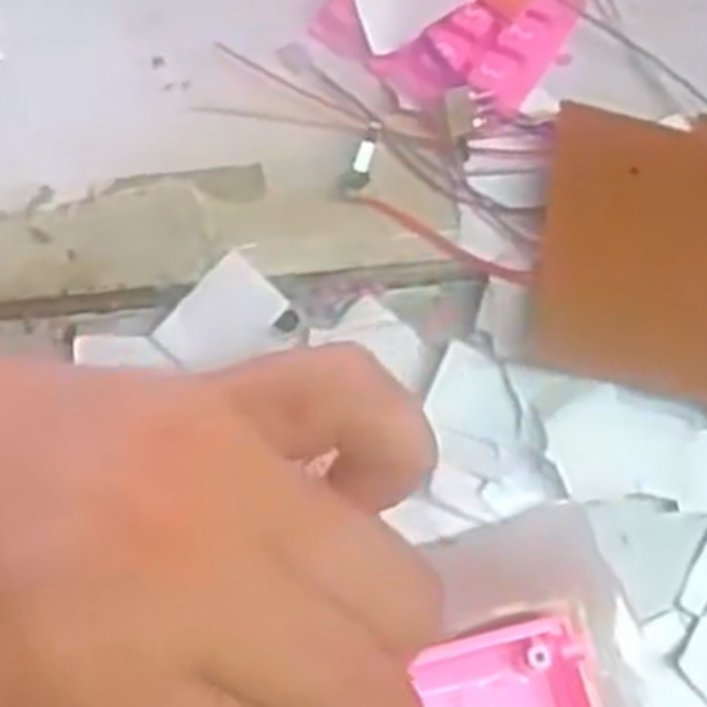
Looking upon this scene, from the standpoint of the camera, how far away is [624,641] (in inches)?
10.96

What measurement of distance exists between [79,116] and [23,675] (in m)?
0.18

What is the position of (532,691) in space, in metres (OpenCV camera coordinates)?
(0.036, 0.069, 0.266)

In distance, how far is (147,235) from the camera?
30.7 cm

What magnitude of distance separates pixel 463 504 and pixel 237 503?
11.3cm

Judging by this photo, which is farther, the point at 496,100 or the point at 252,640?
the point at 496,100

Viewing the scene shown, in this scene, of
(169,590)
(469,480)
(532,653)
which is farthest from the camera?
(469,480)

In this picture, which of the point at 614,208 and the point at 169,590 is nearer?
the point at 169,590

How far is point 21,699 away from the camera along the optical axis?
0.17 meters

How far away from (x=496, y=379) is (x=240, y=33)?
11.2 cm

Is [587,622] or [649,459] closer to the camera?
[587,622]

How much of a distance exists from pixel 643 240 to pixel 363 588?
14.7 cm

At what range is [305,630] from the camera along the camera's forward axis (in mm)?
191

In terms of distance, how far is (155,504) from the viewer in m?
0.19

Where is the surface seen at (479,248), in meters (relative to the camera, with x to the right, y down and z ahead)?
(0.031, -0.026, 0.314)

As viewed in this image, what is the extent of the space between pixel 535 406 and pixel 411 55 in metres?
0.10

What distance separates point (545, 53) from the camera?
324 millimetres

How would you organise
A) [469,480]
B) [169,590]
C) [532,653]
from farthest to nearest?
1. [469,480]
2. [532,653]
3. [169,590]

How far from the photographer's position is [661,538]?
1.011ft

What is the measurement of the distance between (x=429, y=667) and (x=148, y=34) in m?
0.17

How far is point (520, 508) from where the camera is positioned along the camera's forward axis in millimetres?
302

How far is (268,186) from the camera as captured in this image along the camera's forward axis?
0.32m

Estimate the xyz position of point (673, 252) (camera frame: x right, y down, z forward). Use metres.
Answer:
(0.080, -0.026, 0.315)
